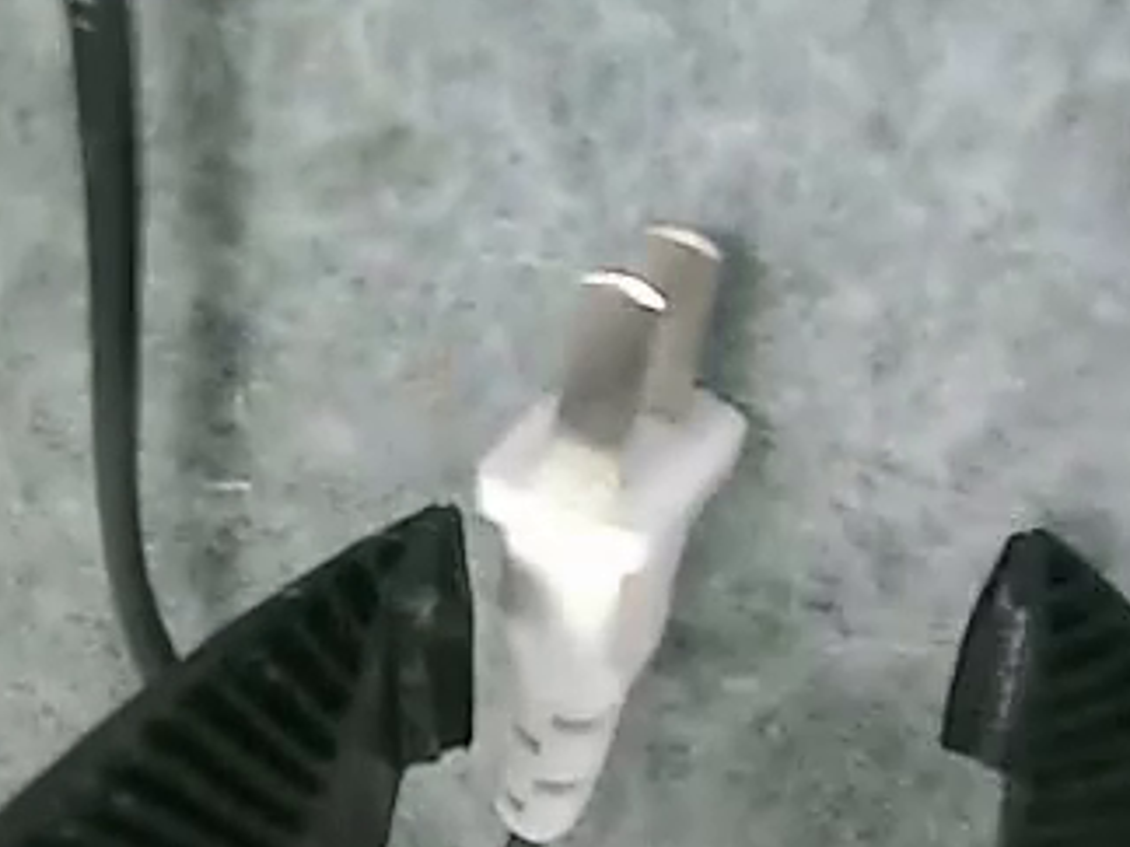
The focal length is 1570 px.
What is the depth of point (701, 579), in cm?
13.9
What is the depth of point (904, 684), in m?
0.142
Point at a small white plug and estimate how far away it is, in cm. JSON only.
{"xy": [599, 484], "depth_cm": 12.0}
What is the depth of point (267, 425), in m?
0.138
